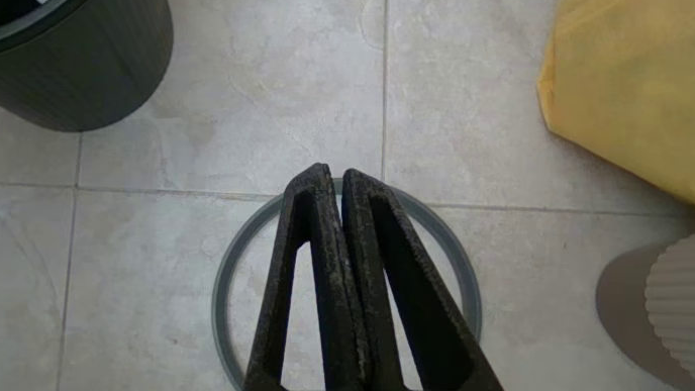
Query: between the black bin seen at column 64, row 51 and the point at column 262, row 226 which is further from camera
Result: the point at column 262, row 226
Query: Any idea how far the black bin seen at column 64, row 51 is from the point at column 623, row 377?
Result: 22.8 inches
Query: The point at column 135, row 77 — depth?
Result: 22.5 inches
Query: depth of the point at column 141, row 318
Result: 24.0 inches
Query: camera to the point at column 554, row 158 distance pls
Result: 26.5 inches
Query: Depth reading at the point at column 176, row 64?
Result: 25.8 inches
